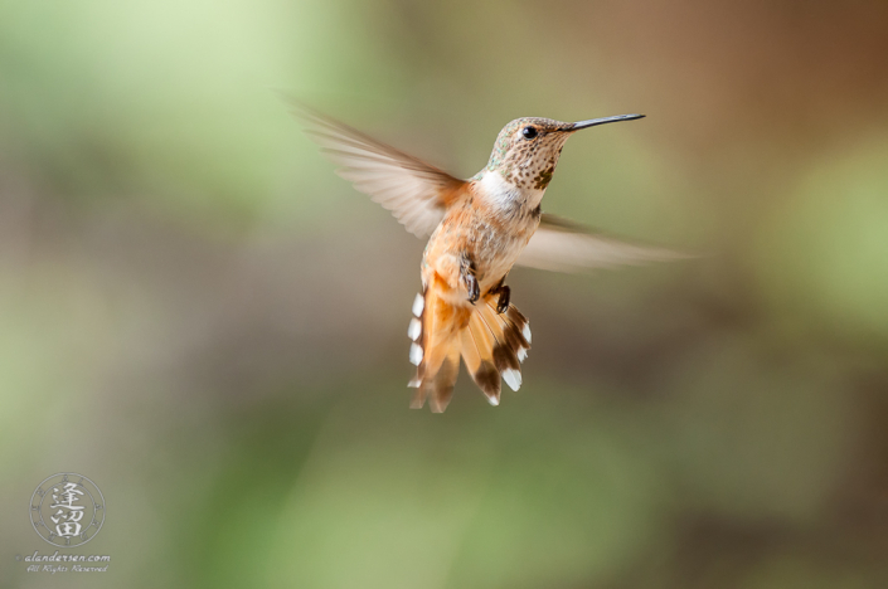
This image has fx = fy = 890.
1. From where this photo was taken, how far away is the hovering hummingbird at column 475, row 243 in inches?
The depth is 7.2 inches.
